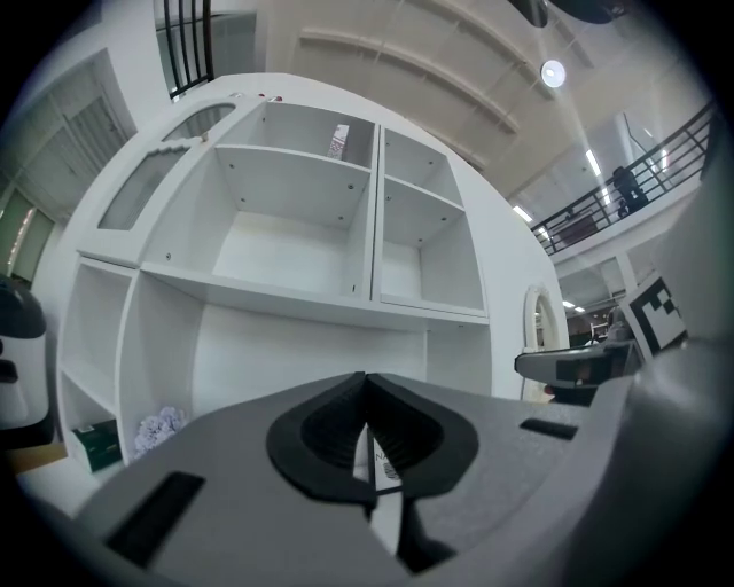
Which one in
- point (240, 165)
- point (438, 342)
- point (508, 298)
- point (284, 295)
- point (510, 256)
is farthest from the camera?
point (510, 256)

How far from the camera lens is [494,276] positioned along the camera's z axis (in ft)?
2.666

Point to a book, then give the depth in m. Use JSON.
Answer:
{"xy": [338, 140], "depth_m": 0.400}

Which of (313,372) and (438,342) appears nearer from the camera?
(313,372)

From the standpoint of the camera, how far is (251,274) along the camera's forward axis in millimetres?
447

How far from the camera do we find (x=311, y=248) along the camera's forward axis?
526 mm

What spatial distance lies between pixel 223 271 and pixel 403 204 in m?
0.552

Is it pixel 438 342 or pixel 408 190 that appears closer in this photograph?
pixel 408 190

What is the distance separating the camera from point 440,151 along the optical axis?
53.6 cm

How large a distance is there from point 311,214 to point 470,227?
47.5cm

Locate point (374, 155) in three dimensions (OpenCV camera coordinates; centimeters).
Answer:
(1.7, -35.8, 39.1)

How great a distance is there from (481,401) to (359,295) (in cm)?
23.2

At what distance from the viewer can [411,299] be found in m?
0.295

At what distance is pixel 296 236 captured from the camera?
52.0 cm

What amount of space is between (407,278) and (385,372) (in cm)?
32.3

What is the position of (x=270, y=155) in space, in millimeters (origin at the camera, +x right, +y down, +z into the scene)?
(-225, -313, 309)

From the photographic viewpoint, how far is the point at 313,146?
1.794ft

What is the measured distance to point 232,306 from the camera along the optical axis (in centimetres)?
39.2
